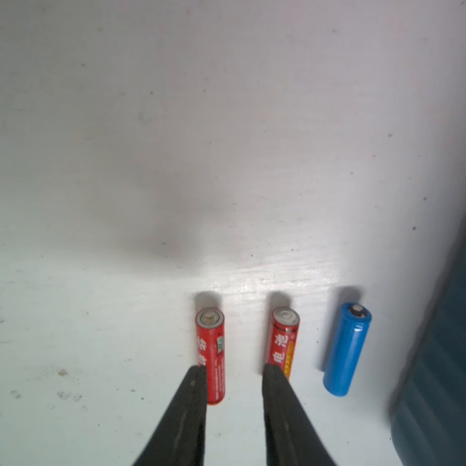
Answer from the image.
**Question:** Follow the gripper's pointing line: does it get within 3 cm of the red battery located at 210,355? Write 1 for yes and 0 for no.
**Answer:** 1

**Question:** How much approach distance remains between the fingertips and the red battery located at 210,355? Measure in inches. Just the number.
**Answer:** 0.7

